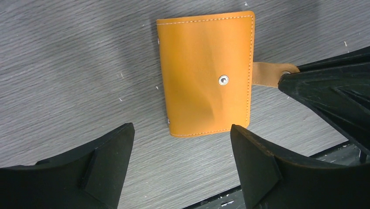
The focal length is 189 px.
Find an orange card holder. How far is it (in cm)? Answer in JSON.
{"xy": [205, 74], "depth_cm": 15.5}
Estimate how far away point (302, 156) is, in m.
0.082
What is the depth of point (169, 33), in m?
0.140
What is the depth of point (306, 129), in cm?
23.4
